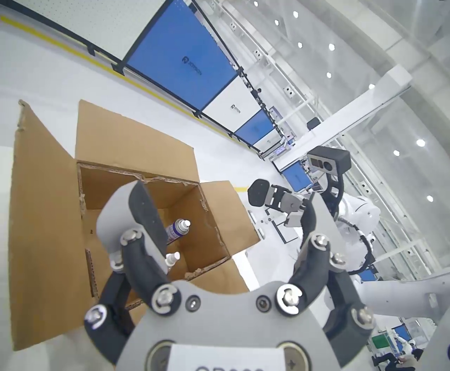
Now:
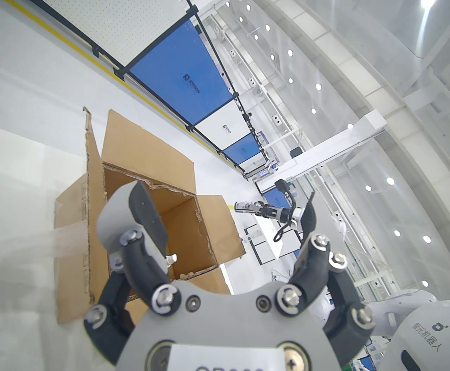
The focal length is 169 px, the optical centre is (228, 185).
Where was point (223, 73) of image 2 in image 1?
[224, 50]
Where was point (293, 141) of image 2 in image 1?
[308, 112]
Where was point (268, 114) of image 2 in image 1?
[279, 86]
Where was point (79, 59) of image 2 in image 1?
[75, 60]
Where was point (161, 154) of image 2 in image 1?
[151, 143]
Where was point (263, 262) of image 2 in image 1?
[287, 241]
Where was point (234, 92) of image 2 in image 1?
[238, 68]
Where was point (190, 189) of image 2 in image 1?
[192, 178]
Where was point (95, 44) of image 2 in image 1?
[89, 43]
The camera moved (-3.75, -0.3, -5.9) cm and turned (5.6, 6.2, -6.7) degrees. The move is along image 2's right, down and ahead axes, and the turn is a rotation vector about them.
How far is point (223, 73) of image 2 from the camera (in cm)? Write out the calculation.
Match in image 1: (224, 50)
Lens distortion: too large to triangulate
Estimated depth ≈ 247.5 cm
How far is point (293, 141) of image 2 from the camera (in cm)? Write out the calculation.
Match in image 1: (308, 112)
Lens distortion: small
Without the rotation = (308, 112) rotated by (-5.6, -6.2, 6.7) degrees = (291, 142)
Parallax in x = 291 − 293 = -2 px, too small to triangulate
Estimated depth ≈ 660.0 cm
